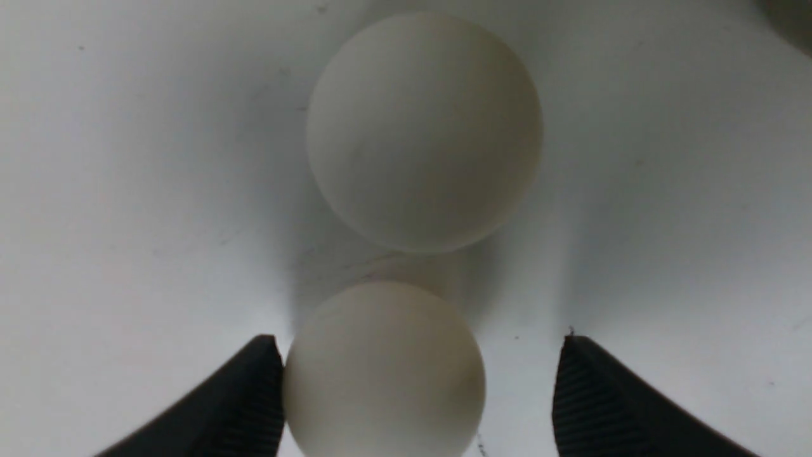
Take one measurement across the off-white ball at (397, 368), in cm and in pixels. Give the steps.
Actual span ≈ 3.8 cm
Edges: (285, 368), (483, 368)
Apparent span = 483 − 285 = 198 px
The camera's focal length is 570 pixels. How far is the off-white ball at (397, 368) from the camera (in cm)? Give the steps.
Distance = focal length × actual span ÷ apparent span = 570 × 3.8 ÷ 198 = 10.9 cm
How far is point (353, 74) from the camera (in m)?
0.088
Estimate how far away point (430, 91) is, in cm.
8.6
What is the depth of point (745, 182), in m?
0.121
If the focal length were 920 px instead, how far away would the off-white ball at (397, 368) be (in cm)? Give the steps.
Distance = focal length × actual span ÷ apparent span = 920 × 3.8 ÷ 198 = 17.7 cm
